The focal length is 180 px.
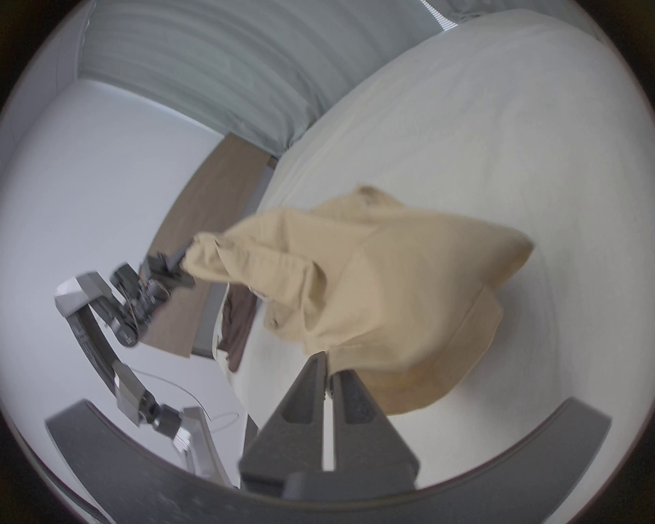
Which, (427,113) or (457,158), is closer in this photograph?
(457,158)

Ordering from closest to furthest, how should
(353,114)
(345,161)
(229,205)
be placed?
(345,161), (353,114), (229,205)

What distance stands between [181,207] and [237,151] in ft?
1.96

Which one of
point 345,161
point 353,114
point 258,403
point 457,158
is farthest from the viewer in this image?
point 353,114

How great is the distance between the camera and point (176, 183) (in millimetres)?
846

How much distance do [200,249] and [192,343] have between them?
78.4 centimetres

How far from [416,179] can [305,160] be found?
58.5cm

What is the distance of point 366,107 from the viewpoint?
1.443 ft

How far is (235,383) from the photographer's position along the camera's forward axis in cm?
40.2

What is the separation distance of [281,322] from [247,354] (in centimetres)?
20.2

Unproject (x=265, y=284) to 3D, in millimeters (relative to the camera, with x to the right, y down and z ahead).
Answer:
(-84, 29, 234)

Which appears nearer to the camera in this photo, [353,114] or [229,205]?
[353,114]

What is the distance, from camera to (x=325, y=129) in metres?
0.69

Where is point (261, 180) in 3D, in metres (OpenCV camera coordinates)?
(-0.502, -0.618, 1.220)

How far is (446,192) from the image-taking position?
167 millimetres

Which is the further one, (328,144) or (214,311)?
(214,311)

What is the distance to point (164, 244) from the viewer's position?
724 millimetres

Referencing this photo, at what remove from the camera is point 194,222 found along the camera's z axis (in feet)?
2.77

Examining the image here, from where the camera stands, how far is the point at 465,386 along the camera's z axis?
0.10 m

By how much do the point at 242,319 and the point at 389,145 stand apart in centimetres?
54.0

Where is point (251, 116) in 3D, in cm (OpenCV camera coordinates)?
(-54.4, -103.6, 97.8)

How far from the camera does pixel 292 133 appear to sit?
3.600 ft

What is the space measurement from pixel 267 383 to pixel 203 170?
1238mm
